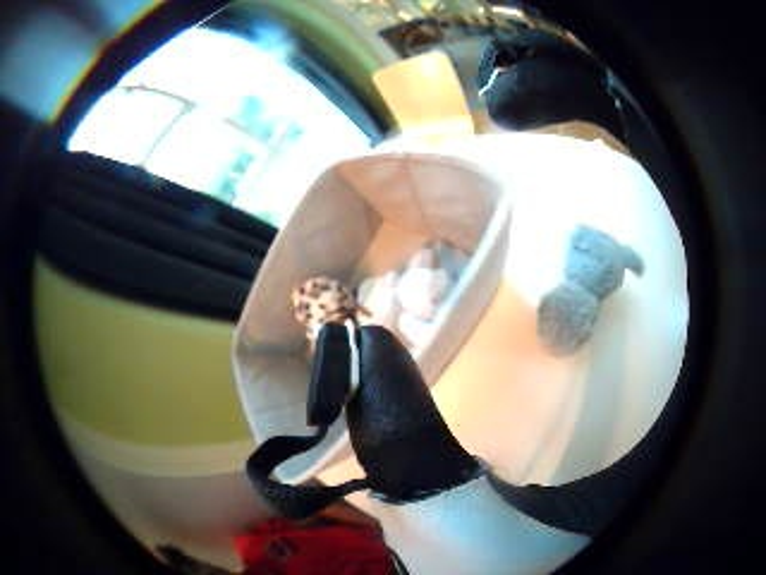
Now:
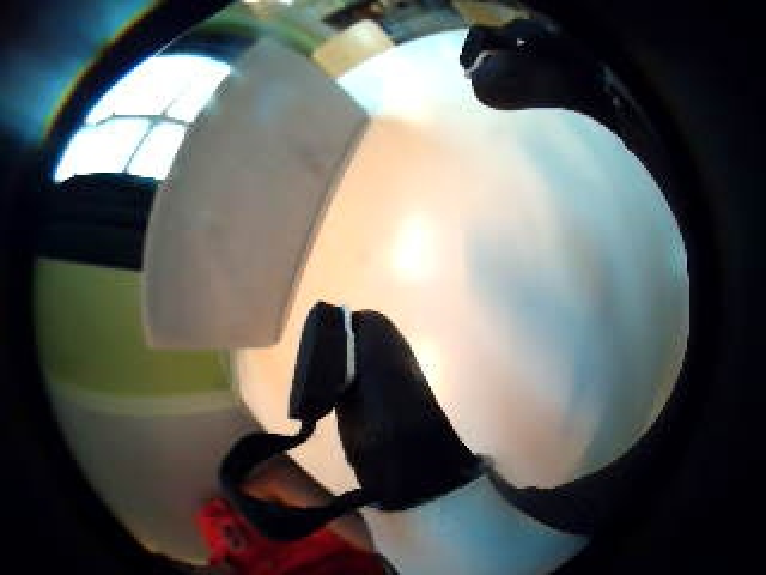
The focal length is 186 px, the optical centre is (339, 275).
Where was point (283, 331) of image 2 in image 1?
hidden
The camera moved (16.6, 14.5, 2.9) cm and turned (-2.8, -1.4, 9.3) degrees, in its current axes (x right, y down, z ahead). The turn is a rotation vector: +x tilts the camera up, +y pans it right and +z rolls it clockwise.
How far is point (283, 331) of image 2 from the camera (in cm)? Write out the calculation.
Match in image 1: hidden, so can't triangulate
Estimated depth ≈ 20.5 cm
